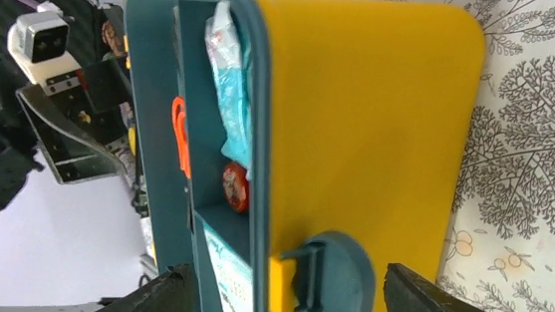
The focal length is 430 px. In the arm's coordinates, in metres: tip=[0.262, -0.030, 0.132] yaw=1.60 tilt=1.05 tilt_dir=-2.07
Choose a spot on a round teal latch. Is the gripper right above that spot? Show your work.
Round teal latch: at (335, 274)
Where the gripper would land: (347, 251)
Error right in the image ≈ -0.006 m
Error up in the image ≈ -0.013 m
Image right, in the arm's axes = (cos(yaw), sin(yaw)) = (cos(1.60), sin(1.60)) = (-0.029, 1.000)
Image up, in the arm's axes = (-sin(yaw), cos(yaw)) = (-1.000, -0.029)
Move = error right × image right + error up × image up = -0.006 × (-0.029, 1.000) + (-0.013) × (-1.000, -0.029) = (0.013, -0.006) m
Goal = tip + move = (0.262, -0.030) + (0.013, -0.006) = (0.275, -0.036) m
Length of the move = √(0.013² + (-0.006)²) = 0.014 m
Lined up (within 0.02 m)? 0.014 < 0.02, so yes
